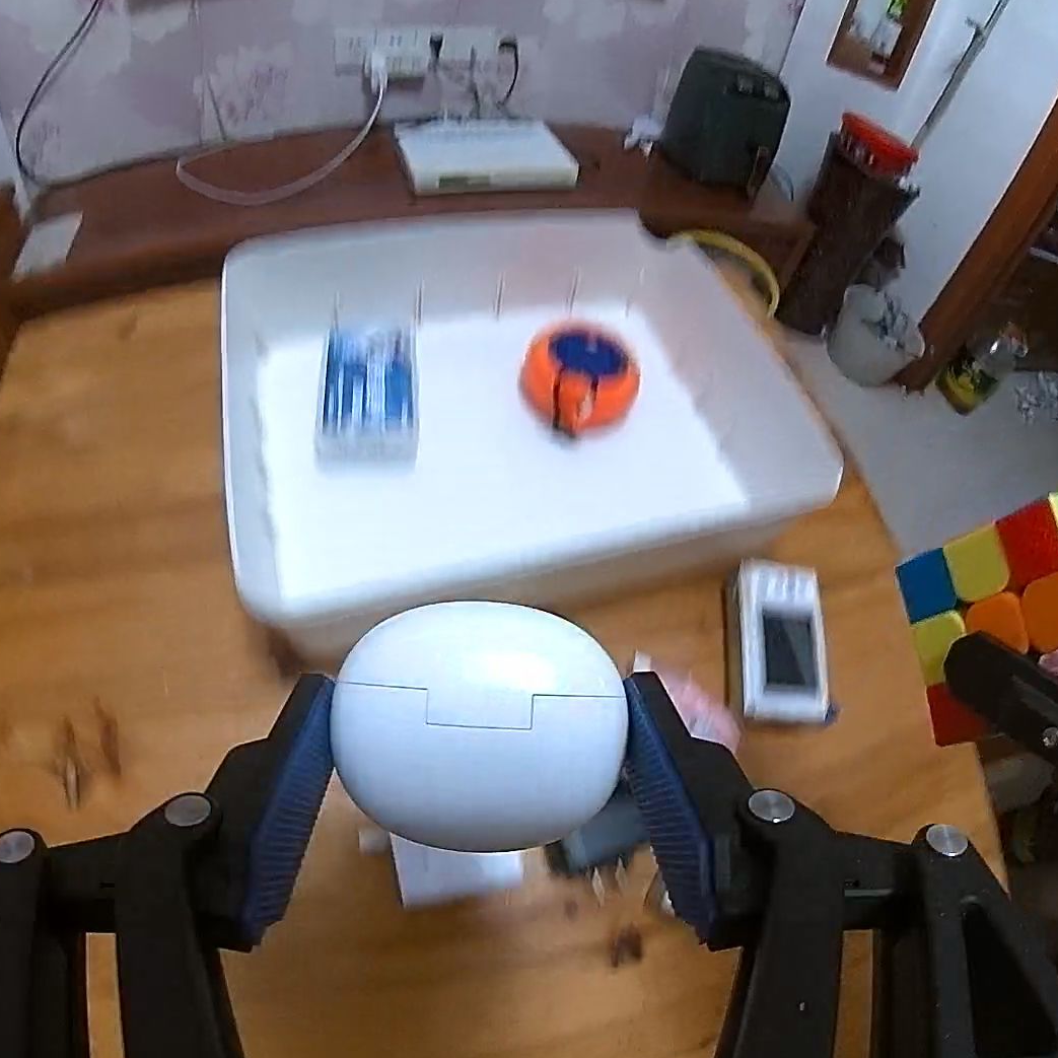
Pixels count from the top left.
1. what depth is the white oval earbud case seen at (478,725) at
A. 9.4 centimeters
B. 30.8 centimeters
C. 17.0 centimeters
A
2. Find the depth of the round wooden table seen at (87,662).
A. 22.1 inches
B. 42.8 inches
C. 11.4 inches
C
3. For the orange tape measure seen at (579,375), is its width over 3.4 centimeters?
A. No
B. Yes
B
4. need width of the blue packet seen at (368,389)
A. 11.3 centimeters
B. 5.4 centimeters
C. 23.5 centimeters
B
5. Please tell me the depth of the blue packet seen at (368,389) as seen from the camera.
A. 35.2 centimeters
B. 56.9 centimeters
A
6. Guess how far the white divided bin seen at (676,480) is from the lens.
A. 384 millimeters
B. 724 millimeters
A
